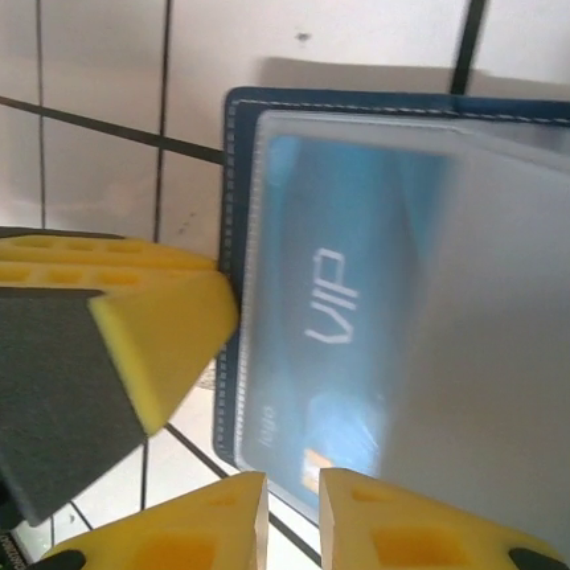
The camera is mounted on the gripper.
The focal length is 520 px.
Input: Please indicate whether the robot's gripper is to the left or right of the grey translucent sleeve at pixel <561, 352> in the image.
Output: Left.
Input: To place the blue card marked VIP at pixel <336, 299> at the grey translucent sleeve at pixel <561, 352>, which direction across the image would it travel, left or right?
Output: Right.
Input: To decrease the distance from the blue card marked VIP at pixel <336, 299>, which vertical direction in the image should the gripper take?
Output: Up.
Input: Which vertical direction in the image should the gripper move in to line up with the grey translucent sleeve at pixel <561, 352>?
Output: Up.
